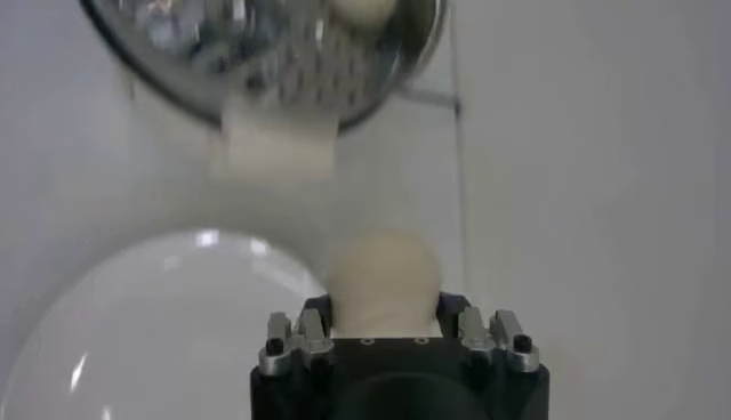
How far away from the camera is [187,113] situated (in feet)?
0.949

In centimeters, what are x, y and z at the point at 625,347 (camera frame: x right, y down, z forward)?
(25.9, 13.2, 37.6)

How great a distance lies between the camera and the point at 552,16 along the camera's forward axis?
0.486 metres

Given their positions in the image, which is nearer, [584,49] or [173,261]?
[173,261]

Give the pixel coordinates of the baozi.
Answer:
(383, 280)

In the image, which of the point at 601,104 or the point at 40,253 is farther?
the point at 601,104

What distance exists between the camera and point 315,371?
0.145 metres

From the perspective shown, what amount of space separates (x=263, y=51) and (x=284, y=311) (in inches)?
11.06

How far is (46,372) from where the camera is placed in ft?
1.108

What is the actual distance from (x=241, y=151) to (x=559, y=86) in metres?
0.407

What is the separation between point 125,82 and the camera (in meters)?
0.408

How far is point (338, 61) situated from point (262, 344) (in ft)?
1.043

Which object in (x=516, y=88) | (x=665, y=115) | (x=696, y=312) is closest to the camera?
(x=696, y=312)

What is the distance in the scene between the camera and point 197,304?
0.407 m

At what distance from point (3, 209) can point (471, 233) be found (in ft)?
1.805

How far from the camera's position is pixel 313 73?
1.126 ft

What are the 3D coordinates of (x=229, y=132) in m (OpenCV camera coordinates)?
(-0.097, -0.058, 0.260)

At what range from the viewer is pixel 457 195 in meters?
0.592

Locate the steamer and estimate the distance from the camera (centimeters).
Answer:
(274,57), 32.9 centimeters
